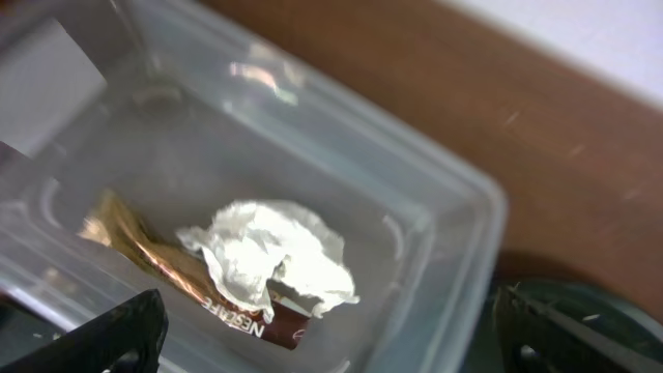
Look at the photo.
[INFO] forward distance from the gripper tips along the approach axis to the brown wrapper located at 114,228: 128 millimetres.
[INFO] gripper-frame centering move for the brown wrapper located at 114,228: 154 millimetres left; 58 millimetres down.
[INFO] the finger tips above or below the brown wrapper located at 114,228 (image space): Below.
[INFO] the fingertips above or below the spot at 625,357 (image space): Above.
